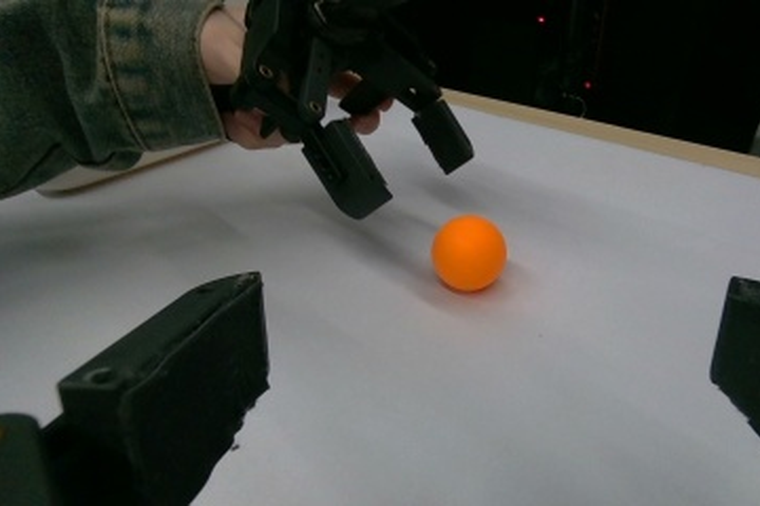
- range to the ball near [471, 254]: 22.9 cm
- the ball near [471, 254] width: 3.9 cm
